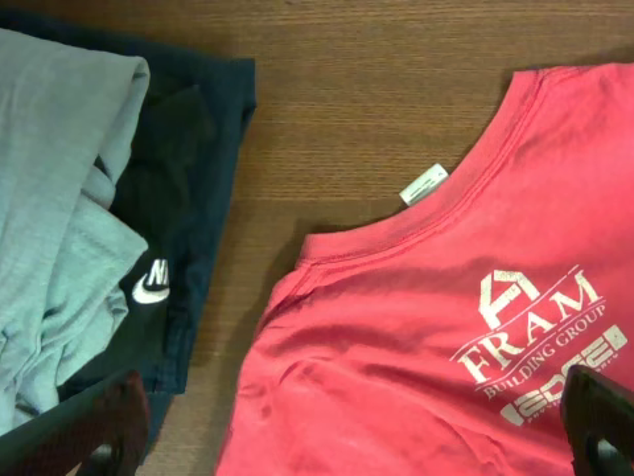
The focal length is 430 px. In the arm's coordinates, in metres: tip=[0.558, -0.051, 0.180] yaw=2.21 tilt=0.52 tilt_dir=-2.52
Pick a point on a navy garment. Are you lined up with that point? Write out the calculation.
Navy garment: pixel (185, 70)
Where the gripper would land: (352, 308)
Gap right in the picture ≈ -0.094 m
Gap up in the picture ≈ 0.135 m
Picture right, in the arm's axes = (cos(yaw), sin(yaw)) = (cos(2.21), sin(2.21)) = (-0.597, 0.803)
Picture up, in the arm's axes = (-sin(yaw), cos(yaw)) = (-0.803, -0.597)
Move = gap right × picture right + gap up × picture up = -0.094 × (-0.597, 0.803) + 0.135 × (-0.803, -0.597) = (-0.052, -0.156) m
Target = tip + move = (0.558, -0.051) + (-0.052, -0.156) = (0.506, -0.207) m
Distance to move = √((-0.052)² + (-0.156)²) = 0.164 m
Lined up (within 0.02 m)? 0.164 ≥ 0.02, so no
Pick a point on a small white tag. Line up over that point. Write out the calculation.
Small white tag: pixel (431, 179)
Where the gripper would land: (352, 308)
Gap right in the picture ≈ 0.051 m
Gap up in the picture ≈ 0.084 m
Picture right, in the arm's axes = (cos(yaw), sin(yaw)) = (cos(2.21), sin(2.21)) = (-0.597, 0.803)
Picture up, in the arm's axes = (-sin(yaw), cos(yaw)) = (-0.803, -0.597)
Move = gap right × picture right + gap up × picture up = 0.051 × (-0.597, 0.803) + 0.084 × (-0.803, -0.597) = (-0.098, -0.009) m
Target = tip + move = (0.558, -0.051) + (-0.098, -0.009) = (0.460, -0.060) m
Distance to move = √((-0.098)² + (-0.009)²) = 0.098 m
Lined up before moving (within 0.02 m)? 0.098 ≥ 0.02, so no
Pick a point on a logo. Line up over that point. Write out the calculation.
Logo: pixel (147, 296)
Where the gripper would land: (352, 308)
Gap right in the picture ≈ -0.113 m
Gap up in the picture ≈ 0.009 m
Picture right, in the arm's axes = (cos(yaw), sin(yaw)) = (cos(2.21), sin(2.21)) = (-0.597, 0.803)
Picture up, in the arm's axes = (-sin(yaw), cos(yaw)) = (-0.803, -0.597)
Move = gap right × picture right + gap up × picture up = -0.113 × (-0.597, 0.803) + 0.009 × (-0.803, -0.597) = (0.060, -0.096) m
Target = tip + move = (0.558, -0.051) + (0.060, -0.096) = (0.618, -0.147) m
Distance to move = √(0.060² + (-0.096)²) = 0.113 m
Lined up before moving (within 0.02 m)? 0.113 ≥ 0.02, so no
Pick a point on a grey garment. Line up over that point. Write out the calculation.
Grey garment: pixel (37, 99)
Where the gripper would land: (352, 308)
Gap right in the picture ≈ -0.146 m
Gap up in the picture ≈ 0.102 m
Picture right, in the arm's axes = (cos(yaw), sin(yaw)) = (cos(2.21), sin(2.21)) = (-0.597, 0.803)
Picture up, in the arm's axes = (-sin(yaw), cos(yaw)) = (-0.803, -0.597)
Move = gap right × picture right + gap up × picture up = -0.146 × (-0.597, 0.803) + 0.102 × (-0.803, -0.597) = (0.005, -0.178) m
Target = tip + move = (0.558, -0.051) + (0.005, -0.178) = (0.563, -0.229) m
Distance to move = √(0.005² + (-0.178)²) = 0.178 m
Lined up before moving (within 0.02 m)? 0.178 ≥ 0.02, so no
